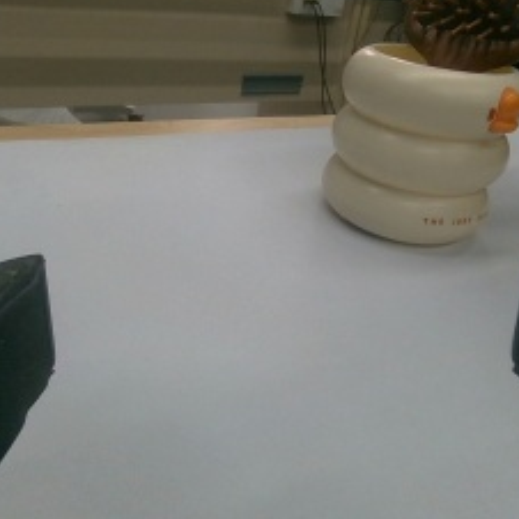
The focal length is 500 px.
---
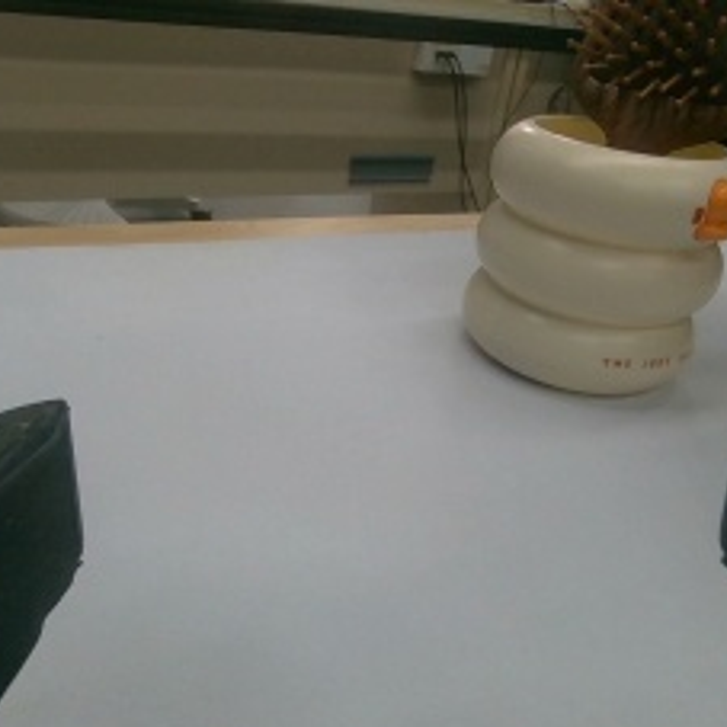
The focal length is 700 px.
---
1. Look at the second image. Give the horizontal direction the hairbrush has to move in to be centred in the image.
left
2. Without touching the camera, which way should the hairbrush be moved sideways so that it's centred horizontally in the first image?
left
